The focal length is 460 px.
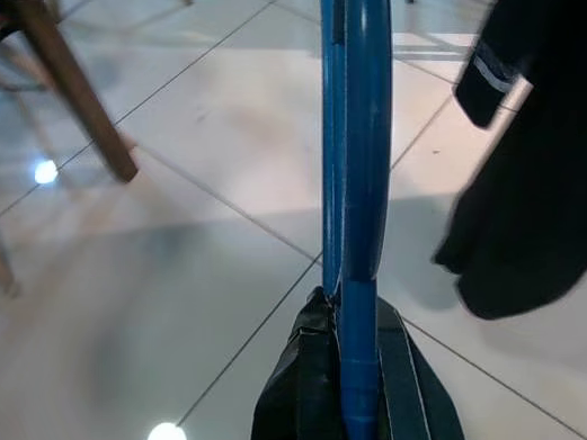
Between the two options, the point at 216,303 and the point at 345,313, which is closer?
the point at 345,313

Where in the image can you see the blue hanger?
(348, 192)

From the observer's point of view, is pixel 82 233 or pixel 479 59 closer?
pixel 479 59

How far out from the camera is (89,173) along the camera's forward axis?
0.944 m

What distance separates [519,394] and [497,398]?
37mm

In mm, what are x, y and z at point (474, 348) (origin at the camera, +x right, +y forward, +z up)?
(301, 738, -214)

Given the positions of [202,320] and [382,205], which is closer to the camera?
[382,205]

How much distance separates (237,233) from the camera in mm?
859

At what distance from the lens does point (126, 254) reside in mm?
853

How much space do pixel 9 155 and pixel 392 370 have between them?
1.106 meters

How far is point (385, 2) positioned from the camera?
0.062 m

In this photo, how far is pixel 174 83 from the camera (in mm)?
1058

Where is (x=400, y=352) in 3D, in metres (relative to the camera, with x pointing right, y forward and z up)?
(0.018, 0.074, -0.022)

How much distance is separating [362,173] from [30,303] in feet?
3.028

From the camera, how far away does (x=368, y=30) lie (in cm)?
6.1

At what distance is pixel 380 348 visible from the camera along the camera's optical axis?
0.244 ft

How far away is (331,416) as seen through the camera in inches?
2.57
